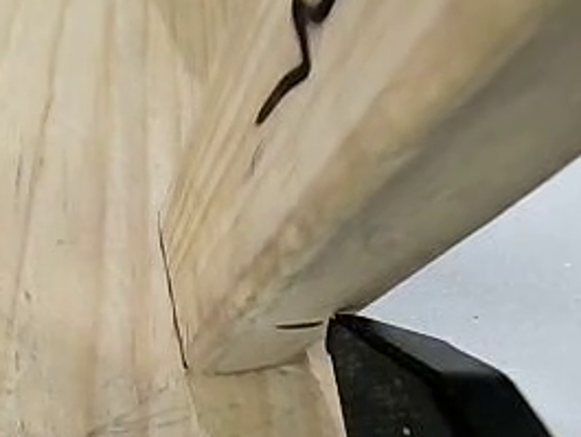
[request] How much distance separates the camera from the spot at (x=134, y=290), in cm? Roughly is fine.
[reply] approx. 13 cm
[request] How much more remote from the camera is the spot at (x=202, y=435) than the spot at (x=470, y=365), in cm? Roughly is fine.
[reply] approx. 4 cm
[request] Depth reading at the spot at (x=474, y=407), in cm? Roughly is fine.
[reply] approx. 7 cm
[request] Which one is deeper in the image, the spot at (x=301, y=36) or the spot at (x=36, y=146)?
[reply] the spot at (x=36, y=146)
